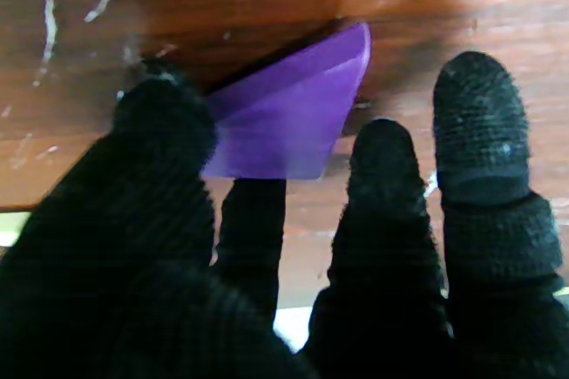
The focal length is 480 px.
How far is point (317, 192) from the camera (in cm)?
19.2
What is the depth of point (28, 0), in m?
0.092
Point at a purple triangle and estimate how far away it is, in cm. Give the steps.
Pixel: (282, 110)
Edge pixels: (209, 96), (352, 103)
Size in the image = sqrt((352 - 209)^2 + (103 - 96)^2) = 143 px
Physical size ≈ 3.4 cm
Depth = focal length * physical size / size in the image = 480 * 3.4 / 143 = 11.4 cm
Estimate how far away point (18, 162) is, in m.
0.149
